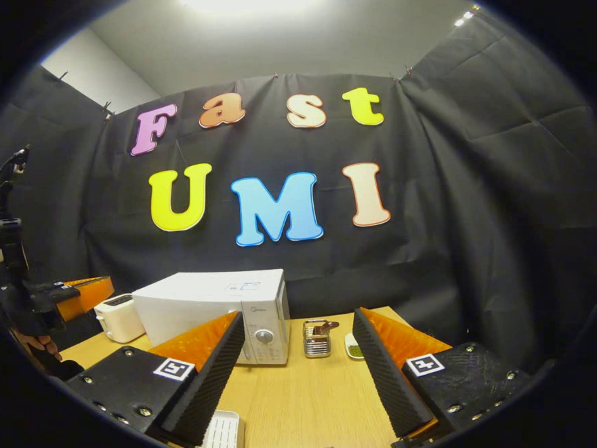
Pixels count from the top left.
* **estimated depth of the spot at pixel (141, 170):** 0.826 m.
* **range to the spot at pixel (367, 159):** 0.885 m.
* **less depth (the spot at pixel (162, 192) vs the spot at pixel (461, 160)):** The spot at pixel (461, 160).
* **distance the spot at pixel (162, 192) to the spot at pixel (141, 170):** 0.210 m.
